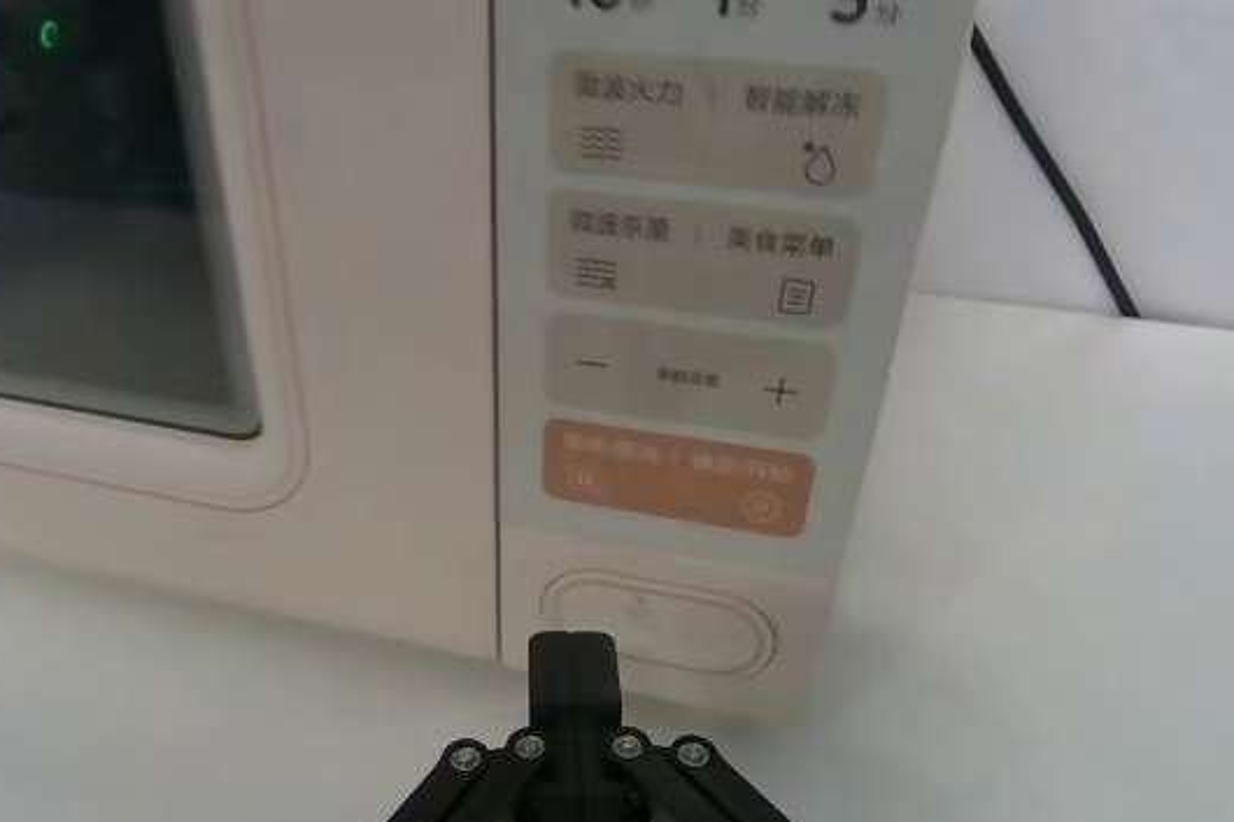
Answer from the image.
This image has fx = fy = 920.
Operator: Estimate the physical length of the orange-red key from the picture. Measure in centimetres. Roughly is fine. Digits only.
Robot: 6
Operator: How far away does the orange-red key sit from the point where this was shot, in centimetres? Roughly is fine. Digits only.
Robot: 21
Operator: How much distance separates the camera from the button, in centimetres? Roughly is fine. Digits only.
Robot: 23
